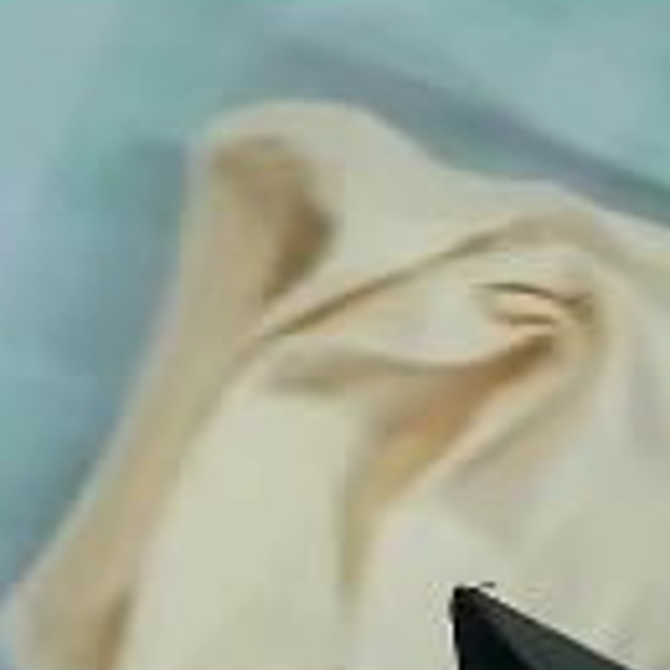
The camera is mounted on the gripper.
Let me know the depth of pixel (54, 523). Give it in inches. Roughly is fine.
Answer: I'd estimate 12 in.
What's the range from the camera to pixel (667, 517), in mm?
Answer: 424 mm.
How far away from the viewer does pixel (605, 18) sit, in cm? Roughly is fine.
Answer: 35 cm.
